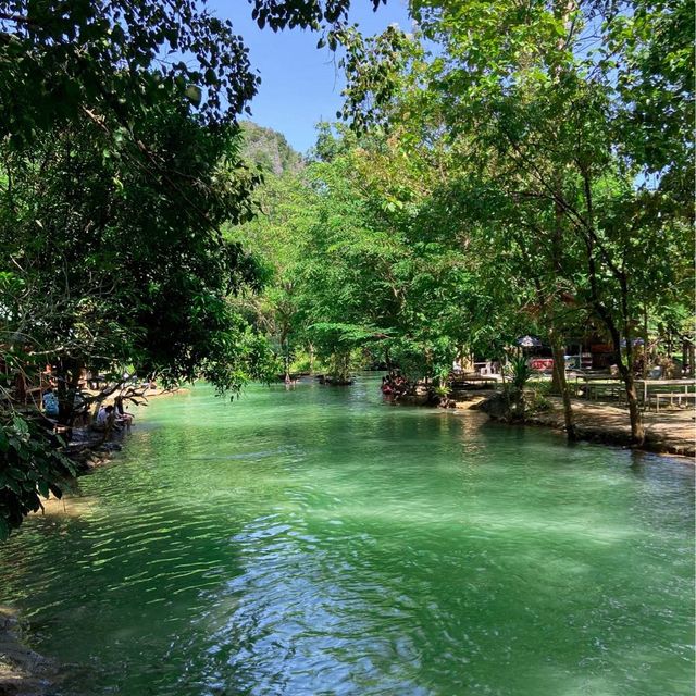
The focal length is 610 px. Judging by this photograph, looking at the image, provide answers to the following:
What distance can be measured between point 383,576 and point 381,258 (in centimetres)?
2010

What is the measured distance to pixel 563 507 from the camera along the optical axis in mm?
9578

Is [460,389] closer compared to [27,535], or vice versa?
[27,535]

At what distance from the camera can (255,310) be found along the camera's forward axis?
147 feet

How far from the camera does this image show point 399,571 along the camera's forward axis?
7113 millimetres

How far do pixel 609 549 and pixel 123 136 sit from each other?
717 cm

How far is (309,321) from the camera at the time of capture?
31703 millimetres

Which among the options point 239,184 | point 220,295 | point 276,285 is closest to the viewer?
point 239,184

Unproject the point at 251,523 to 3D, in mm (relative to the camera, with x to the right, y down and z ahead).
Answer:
(-1455, 2656, 9297)

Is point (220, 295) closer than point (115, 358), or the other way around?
point (115, 358)

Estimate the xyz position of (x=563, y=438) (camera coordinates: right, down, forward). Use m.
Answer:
(5.56, 2.34, 15.84)

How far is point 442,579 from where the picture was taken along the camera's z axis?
6.86 meters

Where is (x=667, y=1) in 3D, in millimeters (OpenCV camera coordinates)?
(4113, -4463, 7922)

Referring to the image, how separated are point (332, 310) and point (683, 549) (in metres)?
21.8

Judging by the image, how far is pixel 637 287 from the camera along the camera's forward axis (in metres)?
12.4

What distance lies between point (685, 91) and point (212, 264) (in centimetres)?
718

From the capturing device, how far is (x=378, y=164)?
75.8 ft

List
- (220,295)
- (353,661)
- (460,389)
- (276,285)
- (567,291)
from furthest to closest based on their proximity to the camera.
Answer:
(276,285)
(460,389)
(567,291)
(220,295)
(353,661)

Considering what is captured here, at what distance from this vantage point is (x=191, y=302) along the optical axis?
962cm

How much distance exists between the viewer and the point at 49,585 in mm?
6895

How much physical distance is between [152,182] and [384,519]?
592 cm

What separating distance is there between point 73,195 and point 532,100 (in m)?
9.16
